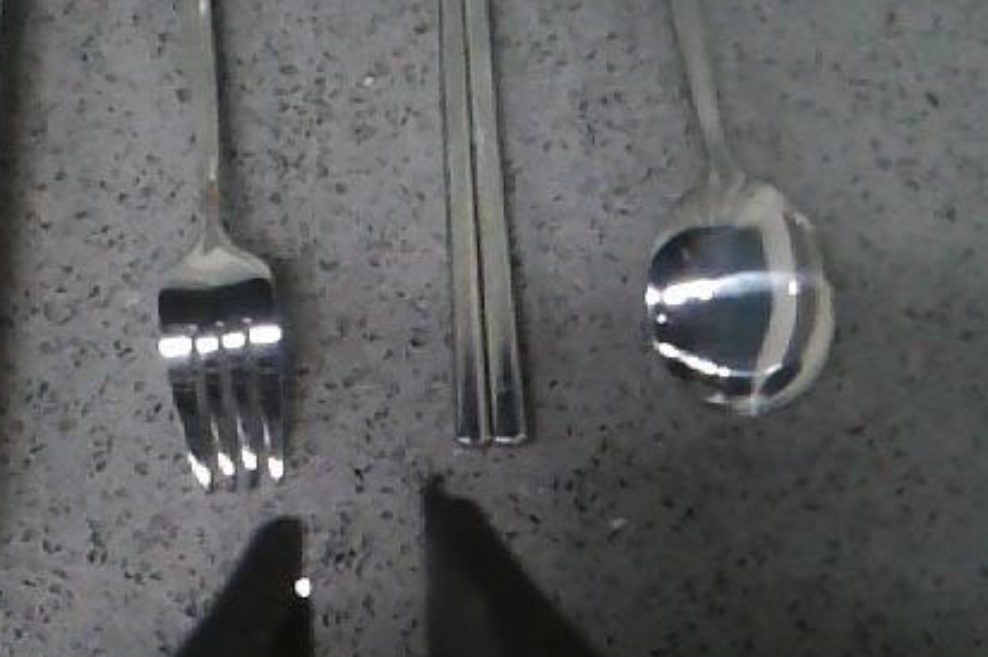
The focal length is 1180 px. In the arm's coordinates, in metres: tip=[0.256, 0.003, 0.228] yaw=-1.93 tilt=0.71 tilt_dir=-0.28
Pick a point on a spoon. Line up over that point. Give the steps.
Spoon: at (739, 305)
Spot straight below the gripper: (420, 651)
Offset right in the image ≈ 0.066 m
Offset up in the image ≈ 0.063 m
Image right, in the arm's axes = (cos(yaw), sin(yaw)) = (cos(-1.93), sin(-1.93)) = (-0.352, -0.936)
Image up, in the arm's axes = (-sin(yaw), cos(yaw)) = (0.936, -0.352)
Move = offset right × image right + offset up × image up = 0.066 × (-0.352, -0.936) + 0.063 × (0.936, -0.352) = (0.036, -0.084) m
New position = tip + move = (0.256, 0.003) + (0.036, -0.084) = (0.292, -0.081) m
Distance to move = √(0.036² + (-0.084)²) = 0.091 m
Lined up before the move (within 0.02 m)? 0.091 ≥ 0.02, so no
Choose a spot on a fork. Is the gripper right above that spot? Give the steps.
Fork: at (224, 329)
Spot straight below the gripper: (420, 651)
Offset right in the image ≈ -0.037 m
Offset up in the image ≈ 0.061 m
Image right, in the arm's axes = (cos(yaw), sin(yaw)) = (cos(-1.93), sin(-1.93)) = (-0.352, -0.936)
Image up, in the arm's axes = (-sin(yaw), cos(yaw)) = (0.936, -0.352)
Move = offset right × image right + offset up × image up = -0.037 × (-0.352, -0.936) + 0.061 × (0.936, -0.352) = (0.070, 0.013) m
New position = tip + move = (0.256, 0.003) + (0.070, 0.013) = (0.326, 0.016) m
Distance to move = √(0.070² + 0.013²) = 0.071 m
Lined up (within 0.02 m)? 0.071 ≥ 0.02, so no
